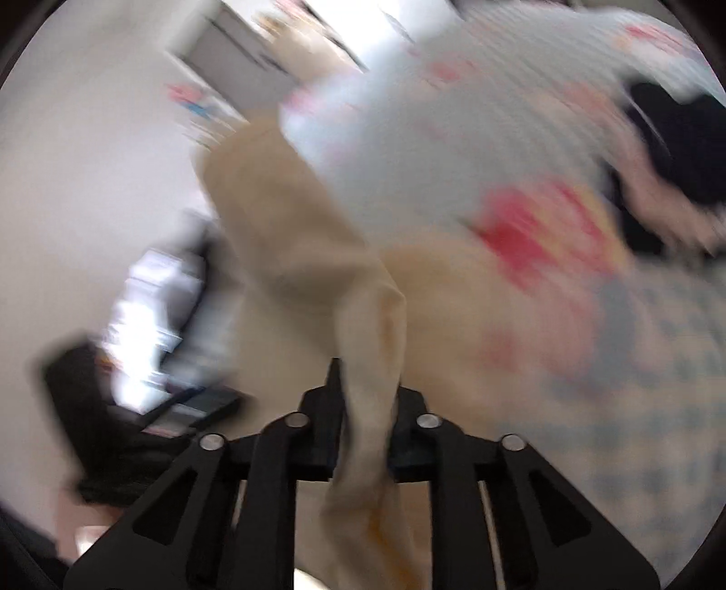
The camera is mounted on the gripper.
From where the picture was taken, point (151, 317) is about 40.5 cm away.
Point (143, 153) sits 169.4 cm from the camera.
A string stretched from point (412, 326) to point (486, 260) would measure 7.8 cm.
